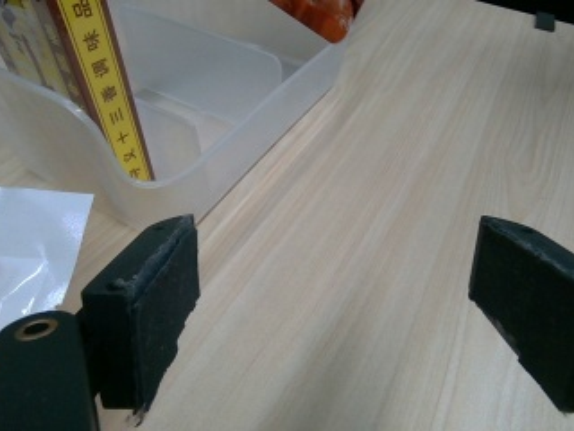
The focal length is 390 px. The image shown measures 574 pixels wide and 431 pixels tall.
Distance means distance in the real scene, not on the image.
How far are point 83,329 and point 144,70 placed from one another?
0.265 m

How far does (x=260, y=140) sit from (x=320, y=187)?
0.154ft

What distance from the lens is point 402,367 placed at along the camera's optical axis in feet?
0.577

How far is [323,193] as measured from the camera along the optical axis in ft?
0.803

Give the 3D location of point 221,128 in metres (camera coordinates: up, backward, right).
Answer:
(0.062, -0.279, -0.046)

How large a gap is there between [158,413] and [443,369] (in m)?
0.126

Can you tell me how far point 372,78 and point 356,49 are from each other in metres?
0.050

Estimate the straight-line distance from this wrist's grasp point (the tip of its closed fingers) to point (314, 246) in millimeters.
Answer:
105

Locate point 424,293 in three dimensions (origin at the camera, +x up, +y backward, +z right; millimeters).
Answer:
(-41, -201, 72)

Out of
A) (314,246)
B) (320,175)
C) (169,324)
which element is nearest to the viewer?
(169,324)

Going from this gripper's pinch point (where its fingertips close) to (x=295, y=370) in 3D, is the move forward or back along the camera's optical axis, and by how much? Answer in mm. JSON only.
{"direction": "forward", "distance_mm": 61}

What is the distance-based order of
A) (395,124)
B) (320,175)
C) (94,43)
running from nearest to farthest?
(94,43)
(320,175)
(395,124)

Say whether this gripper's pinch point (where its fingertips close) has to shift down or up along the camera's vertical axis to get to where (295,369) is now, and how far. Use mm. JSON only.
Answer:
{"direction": "down", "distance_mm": 61}

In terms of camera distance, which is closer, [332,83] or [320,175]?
[320,175]

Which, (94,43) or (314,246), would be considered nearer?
(94,43)

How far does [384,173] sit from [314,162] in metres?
0.047

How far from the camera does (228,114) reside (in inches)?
10.99

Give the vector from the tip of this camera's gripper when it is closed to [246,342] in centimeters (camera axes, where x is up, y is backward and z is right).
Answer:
(-5.1, -6.9, -3.2)

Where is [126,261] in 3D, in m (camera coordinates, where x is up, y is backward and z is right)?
(-0.009, -0.076, -0.031)

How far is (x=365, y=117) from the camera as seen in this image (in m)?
0.297

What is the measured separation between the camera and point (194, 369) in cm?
17.3

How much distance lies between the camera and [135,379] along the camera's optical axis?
0.228 feet

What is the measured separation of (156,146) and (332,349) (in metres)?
0.135

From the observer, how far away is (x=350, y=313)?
193 mm

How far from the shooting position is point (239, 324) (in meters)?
0.187

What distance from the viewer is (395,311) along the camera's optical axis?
19.4cm

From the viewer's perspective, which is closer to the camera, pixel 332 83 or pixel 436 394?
pixel 436 394
